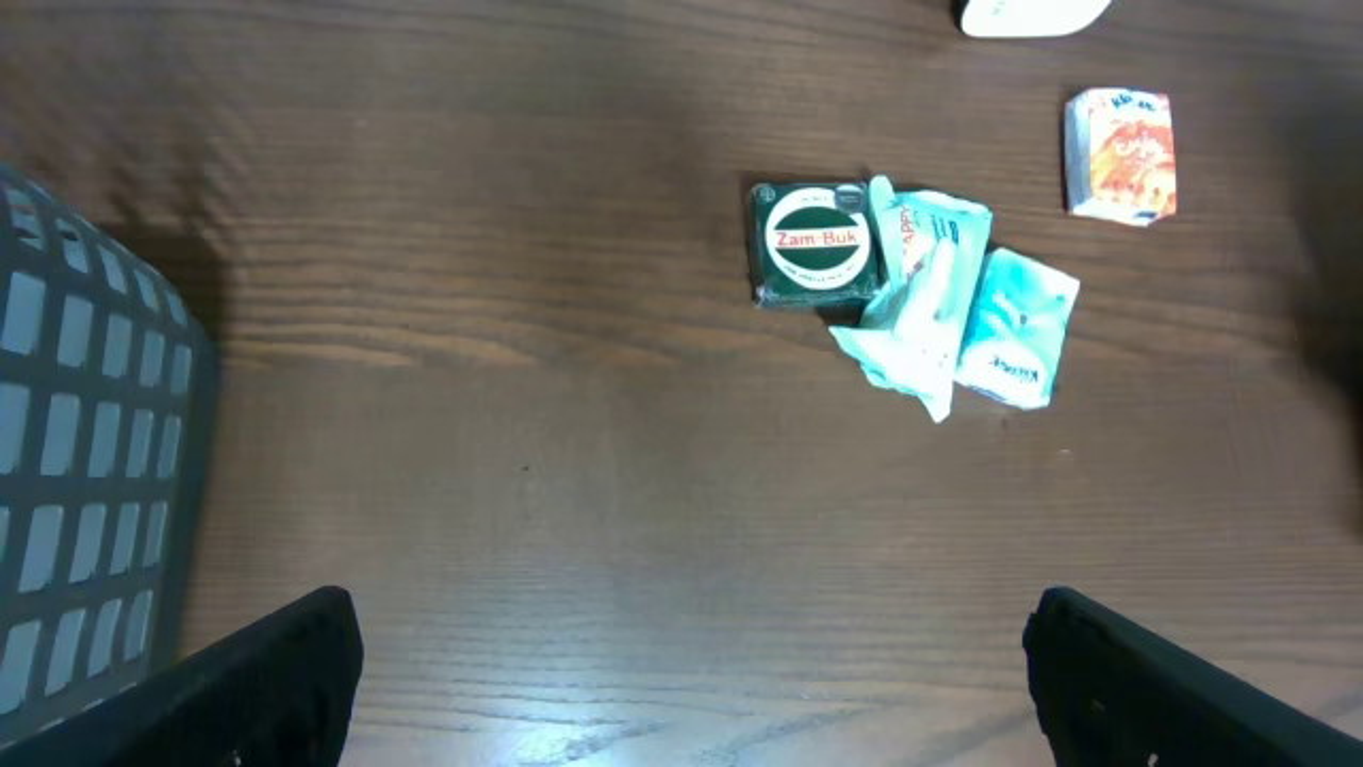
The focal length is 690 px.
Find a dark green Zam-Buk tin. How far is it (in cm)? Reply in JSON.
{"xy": [816, 263], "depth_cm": 36.0}
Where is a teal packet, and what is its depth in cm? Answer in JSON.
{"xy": [1025, 301], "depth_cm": 36.3}
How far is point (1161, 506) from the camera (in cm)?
38.4
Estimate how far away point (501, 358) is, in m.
0.361
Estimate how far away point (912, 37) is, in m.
0.417
